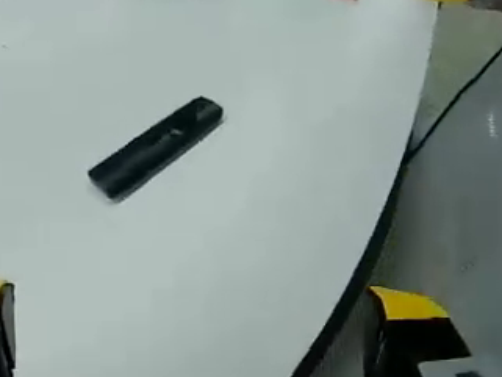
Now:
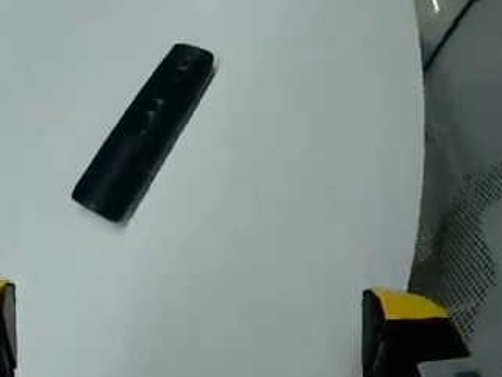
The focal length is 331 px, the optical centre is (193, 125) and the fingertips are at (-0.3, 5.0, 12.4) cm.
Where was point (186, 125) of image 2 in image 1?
[188, 153]
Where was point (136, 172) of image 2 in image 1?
[140, 170]
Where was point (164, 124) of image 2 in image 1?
[172, 146]
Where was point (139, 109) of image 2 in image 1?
[157, 131]
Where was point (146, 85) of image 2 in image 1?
[167, 118]
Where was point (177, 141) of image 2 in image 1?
[177, 161]
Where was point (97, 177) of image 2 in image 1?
[111, 167]
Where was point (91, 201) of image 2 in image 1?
[100, 179]
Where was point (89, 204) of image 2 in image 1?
[99, 180]
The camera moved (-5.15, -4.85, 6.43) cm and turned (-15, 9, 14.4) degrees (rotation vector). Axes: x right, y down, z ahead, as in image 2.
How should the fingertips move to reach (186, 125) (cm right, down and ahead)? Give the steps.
In image 1: (188, 153)
Lens distortion: small
Without the rotation = (188, 153) rotated by (15, -9, -14.4) degrees = (132, 73)
Disparity in x = 132 - 186 = -54 px
Pixels from centre = 132 - 193 = -61 px
Depth = (focal length * move right - pixels from centre * move ahead) / disparity = (331 * (-5.15) - (-61) * 6.43) / (-54) = (-1704.65 - (-392.23)) / (-54) = -1312.42 / (-54) = 24.3 cm
Right of the camera = (x - centre x) * depth / focal length = (186 - 193) * 24.3 / 331 = -0.5 cm
Down from the camera = (y - centre y) * depth / focal length = (125 - 125) * 24.3 / 331 = 0.0 cm
Offset = (right, down, depth) - fingertips = (-0.5, 0.0, 24.3) - (-0.3, 5.0, 12.4) = (-0.2, -5.0, 11.9) cm
Between the fingers? no
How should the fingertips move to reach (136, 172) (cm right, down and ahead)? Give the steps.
In image 1: (140, 170)
Lens distortion: small
Without the rotation = (140, 170) rotated by (15, -9, -14.4) degrees = (88, 103)
Disparity in y = 103 - 172 = -69 px
Pixels from centre = 103 - 125 = -22 px
Depth = (focal length * move down - pixels from centre * move ahead) / disparity = (331 * (-4.85) - (-22) * 6.43) / (-69) = (-1605.35 - (-141.46)) / (-69) = -1463.89 / (-69) = 21.2 cm
Right of the camera = (x - centre x) * depth / focal length = (136 - 193) * 21.2 / 331 = -3.7 cm
Down from the camera = (y - centre y) * depth / focal length = (172 - 125) * 21.2 / 331 = 3.0 cm
Offset = (right, down, depth) - fingertips = (-3.7, 3.0, 21.2) - (-0.3, 5.0, 12.4) = (-3.4, -2.0, 8.8) cm
Between the fingers? no
